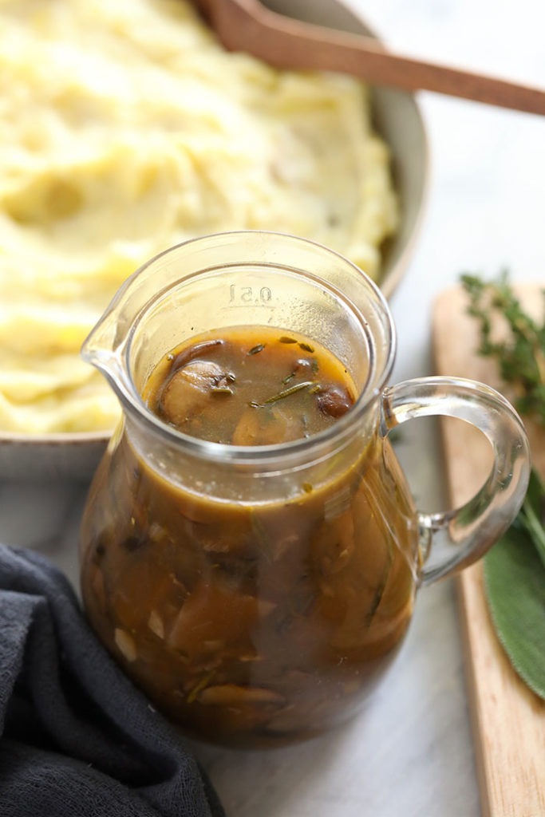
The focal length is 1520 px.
the pitcher rim at x=234, y=450 how wide
Round it. About 3 in.
To pick up the pitcher handle at x=499, y=485, how wide is it across? Round it. About 2 in.
Checking: how far is the sliced mushroom at x=191, y=389 from my camera right now? Round it. About 18 in.
